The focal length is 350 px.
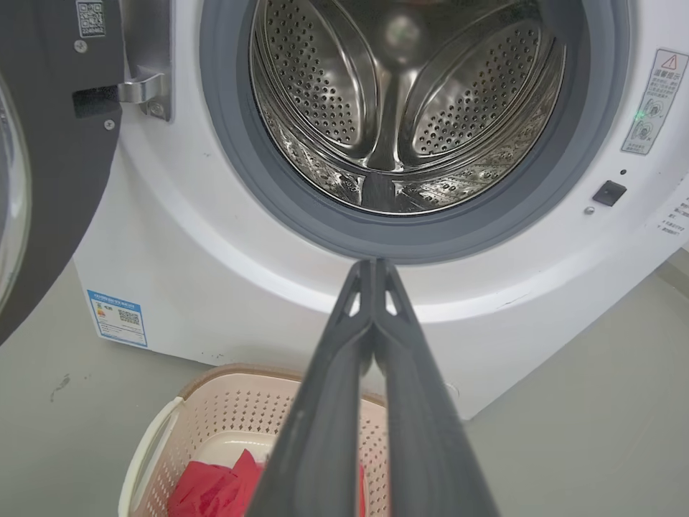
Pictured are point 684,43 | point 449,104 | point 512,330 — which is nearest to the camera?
point 684,43

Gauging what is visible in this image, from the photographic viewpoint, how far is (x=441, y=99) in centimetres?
67.9

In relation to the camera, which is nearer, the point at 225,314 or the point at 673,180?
the point at 673,180

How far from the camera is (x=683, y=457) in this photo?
0.695m

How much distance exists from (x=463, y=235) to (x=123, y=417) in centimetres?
52.3

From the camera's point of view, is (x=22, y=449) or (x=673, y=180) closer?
(x=673, y=180)

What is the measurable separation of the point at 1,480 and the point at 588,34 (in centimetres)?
76.0

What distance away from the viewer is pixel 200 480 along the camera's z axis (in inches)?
17.37

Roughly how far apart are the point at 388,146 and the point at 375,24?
23.1 cm

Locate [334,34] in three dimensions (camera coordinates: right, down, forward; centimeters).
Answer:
(-1.8, -39.9, 61.5)

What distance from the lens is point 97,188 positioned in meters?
0.298

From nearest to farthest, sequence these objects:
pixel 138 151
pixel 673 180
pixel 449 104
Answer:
pixel 673 180 → pixel 138 151 → pixel 449 104

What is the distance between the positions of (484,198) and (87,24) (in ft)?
1.206

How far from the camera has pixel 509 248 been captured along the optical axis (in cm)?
37.2

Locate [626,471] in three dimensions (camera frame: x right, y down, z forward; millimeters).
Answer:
(564, 431, 645)

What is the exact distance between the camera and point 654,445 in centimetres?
70.1

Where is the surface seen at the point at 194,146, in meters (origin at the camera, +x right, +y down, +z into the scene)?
(-0.140, -0.107, 0.346)

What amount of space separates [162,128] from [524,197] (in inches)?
13.81

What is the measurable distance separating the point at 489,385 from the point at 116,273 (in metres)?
0.531

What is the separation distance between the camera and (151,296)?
474mm

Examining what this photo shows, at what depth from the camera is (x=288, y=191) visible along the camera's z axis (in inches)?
14.88

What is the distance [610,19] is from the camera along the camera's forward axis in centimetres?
22.0
